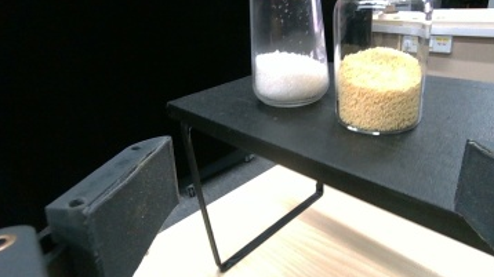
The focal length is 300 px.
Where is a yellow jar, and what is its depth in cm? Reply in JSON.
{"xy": [380, 65], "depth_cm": 18.0}
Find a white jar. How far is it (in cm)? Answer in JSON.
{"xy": [287, 37], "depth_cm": 22.7}
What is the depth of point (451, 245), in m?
0.376
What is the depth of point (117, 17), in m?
1.000
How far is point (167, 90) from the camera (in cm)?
117.2
